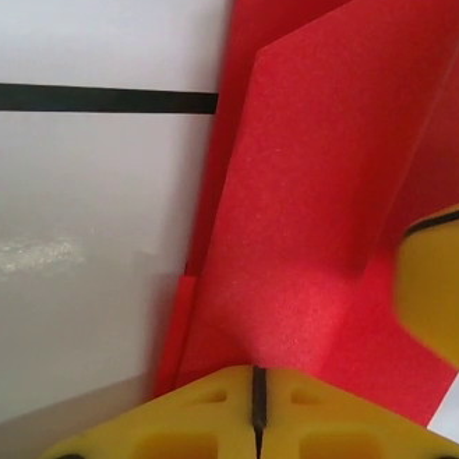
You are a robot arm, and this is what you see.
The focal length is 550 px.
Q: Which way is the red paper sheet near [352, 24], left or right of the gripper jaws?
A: right
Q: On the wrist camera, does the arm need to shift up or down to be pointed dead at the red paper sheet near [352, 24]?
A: up
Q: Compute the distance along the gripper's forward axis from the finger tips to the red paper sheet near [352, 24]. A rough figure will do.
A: approx. 41 millimeters
